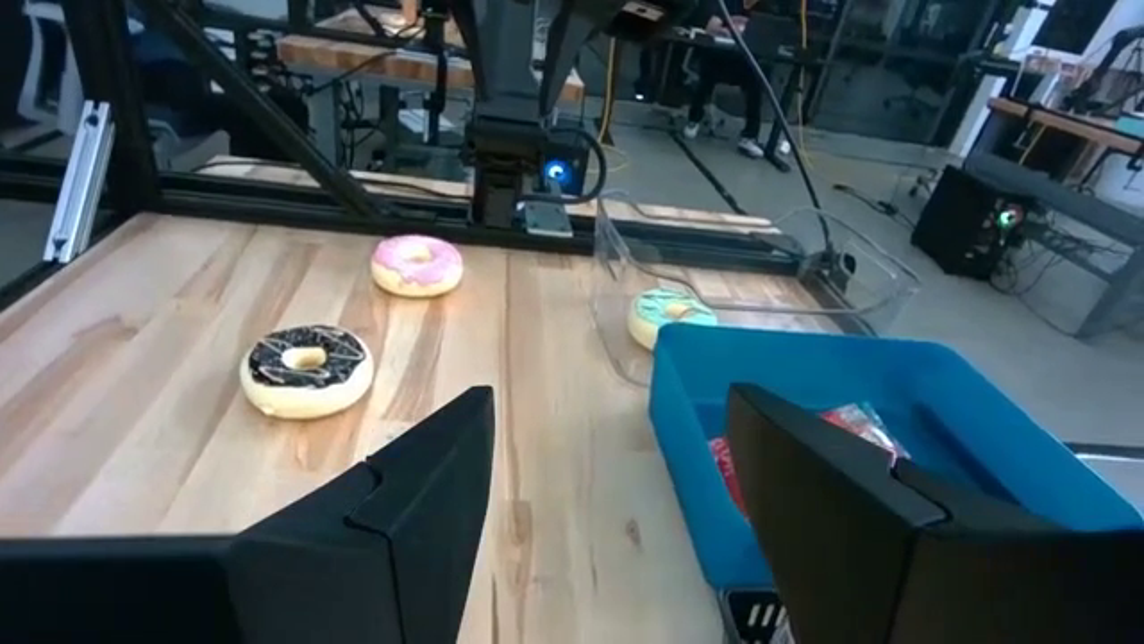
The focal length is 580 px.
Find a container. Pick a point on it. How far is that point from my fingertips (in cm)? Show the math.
Where the fingertips would meet: at (626, 417), depth: about 10.9 cm
Container: at (773, 297), depth: about 64.4 cm
Ahead = object depth - fingertip depth = 64.4 - 10.9 = 53.5 cm
Right of the fingertips: about 21.5 cm
Down from the fingertips: about -4.1 cm
Distance = sqrt(ahead^2 + right^2 + down^2) = sqrt(53.5^2 + 21.5^2 + (-4.1)^2) = 57.8 cm
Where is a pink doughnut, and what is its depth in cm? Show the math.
Location: (419, 267)
Edge pixels: (372, 265), (462, 265)
Size in pixels = 462 - 372 = 90 px
True size: about 8.0 cm
Depth = focal length * true size / size in pixels = 580 * 8.0 / 90 = 51.6 cm
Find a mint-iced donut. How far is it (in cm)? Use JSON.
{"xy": [662, 306], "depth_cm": 49.8}
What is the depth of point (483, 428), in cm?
9.2
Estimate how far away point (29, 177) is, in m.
0.570
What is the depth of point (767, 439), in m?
0.089
